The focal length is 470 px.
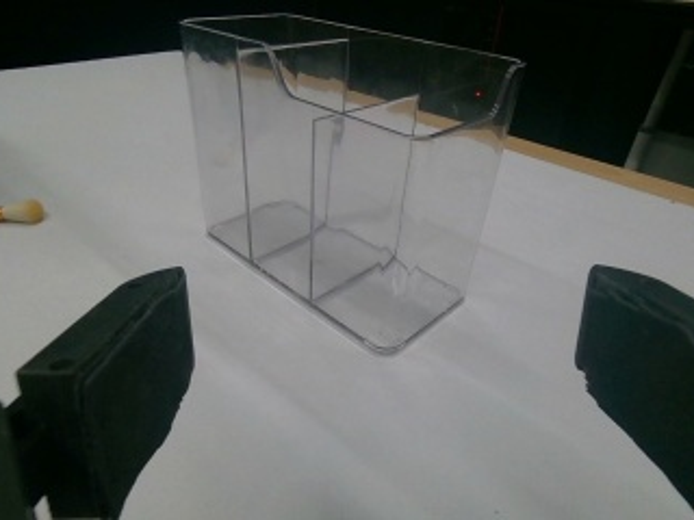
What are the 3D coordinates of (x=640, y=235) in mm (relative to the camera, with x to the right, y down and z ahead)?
(173, -15, 277)

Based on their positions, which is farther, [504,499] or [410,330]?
[410,330]

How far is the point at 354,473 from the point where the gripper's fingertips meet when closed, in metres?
0.06

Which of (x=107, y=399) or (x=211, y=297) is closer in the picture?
(x=107, y=399)

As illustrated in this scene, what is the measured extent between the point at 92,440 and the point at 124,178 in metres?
0.27

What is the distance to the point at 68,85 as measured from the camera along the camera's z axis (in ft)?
1.50

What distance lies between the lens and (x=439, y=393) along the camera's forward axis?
16.7 cm

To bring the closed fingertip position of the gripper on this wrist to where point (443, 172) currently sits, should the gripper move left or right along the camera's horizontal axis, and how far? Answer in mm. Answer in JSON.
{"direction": "right", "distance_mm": 21}

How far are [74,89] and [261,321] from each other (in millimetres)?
389

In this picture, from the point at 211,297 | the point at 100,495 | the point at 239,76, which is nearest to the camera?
the point at 100,495

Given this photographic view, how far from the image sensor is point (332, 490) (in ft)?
0.44

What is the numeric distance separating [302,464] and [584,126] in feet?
5.78

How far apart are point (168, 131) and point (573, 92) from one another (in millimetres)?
1587

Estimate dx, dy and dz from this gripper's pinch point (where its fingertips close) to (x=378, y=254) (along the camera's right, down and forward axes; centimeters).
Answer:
(0.2, -1.0, 4.5)

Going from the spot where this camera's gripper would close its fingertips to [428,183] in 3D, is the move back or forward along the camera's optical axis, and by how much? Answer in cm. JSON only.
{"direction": "forward", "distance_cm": 2.9}

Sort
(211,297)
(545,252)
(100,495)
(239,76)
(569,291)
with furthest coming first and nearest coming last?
(545,252)
(569,291)
(211,297)
(239,76)
(100,495)

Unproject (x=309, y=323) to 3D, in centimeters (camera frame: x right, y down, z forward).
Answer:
(-1.6, 2.6, 19.2)

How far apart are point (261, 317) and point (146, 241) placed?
3.32 inches

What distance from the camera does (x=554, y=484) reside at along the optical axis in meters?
0.14

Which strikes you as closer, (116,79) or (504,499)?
(504,499)

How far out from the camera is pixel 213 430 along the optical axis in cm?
14.7

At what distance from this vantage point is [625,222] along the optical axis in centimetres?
28.8

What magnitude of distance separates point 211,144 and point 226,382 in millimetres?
105

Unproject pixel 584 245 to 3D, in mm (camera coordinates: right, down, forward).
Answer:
(131, -8, 260)

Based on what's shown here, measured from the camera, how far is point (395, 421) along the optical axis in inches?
6.11

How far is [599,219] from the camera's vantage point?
289 mm

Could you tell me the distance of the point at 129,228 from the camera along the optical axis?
24.3 cm
